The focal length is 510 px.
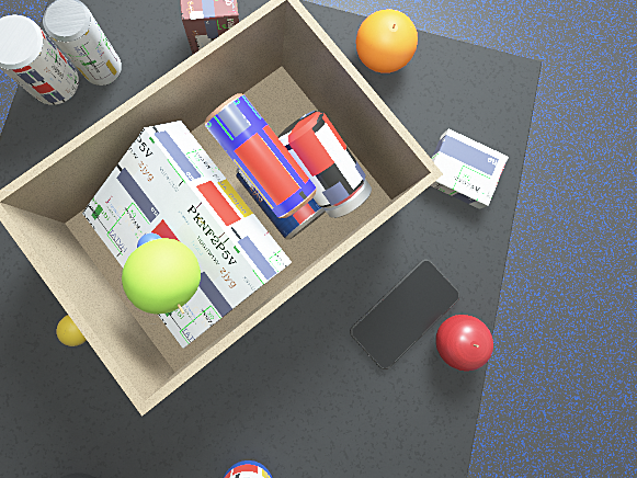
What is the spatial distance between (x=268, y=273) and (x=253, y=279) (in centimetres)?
1.7

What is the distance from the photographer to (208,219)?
1.725 ft

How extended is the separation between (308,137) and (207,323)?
0.237 meters

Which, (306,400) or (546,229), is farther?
(546,229)

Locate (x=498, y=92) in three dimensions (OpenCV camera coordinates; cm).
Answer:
(25.5, -20.9, 73.3)

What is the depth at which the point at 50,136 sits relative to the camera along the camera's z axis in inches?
26.00

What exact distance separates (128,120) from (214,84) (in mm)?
121

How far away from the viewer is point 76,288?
51.9cm

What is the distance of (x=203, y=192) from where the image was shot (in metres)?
0.532

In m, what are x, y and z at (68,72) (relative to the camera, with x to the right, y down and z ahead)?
(-0.323, -0.214, 0.631)

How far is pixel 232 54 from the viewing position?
0.560 m

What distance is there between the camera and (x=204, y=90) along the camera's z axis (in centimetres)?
59.1

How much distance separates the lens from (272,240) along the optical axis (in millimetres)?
568

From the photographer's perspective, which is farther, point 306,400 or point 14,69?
point 306,400

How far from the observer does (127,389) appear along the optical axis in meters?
0.481

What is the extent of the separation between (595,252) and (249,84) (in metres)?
1.201

